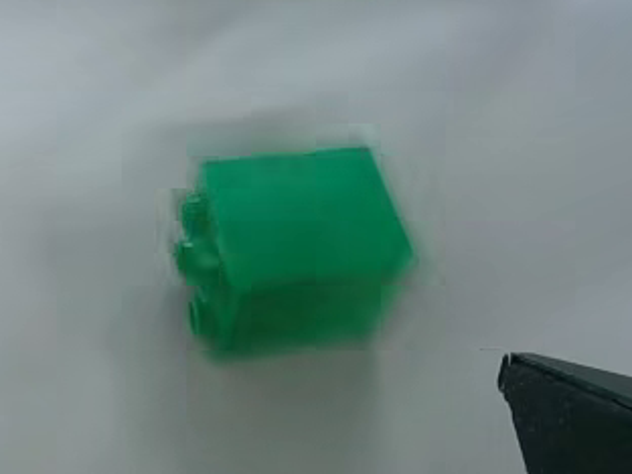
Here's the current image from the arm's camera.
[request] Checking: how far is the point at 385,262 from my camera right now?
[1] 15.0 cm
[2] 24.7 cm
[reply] 1
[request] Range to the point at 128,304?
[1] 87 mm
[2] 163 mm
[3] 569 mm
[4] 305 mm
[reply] 2
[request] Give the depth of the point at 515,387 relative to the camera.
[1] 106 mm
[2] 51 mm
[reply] 1
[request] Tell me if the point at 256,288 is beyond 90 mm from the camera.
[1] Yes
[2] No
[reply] 1
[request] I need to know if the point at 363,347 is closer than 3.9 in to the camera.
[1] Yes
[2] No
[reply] 2
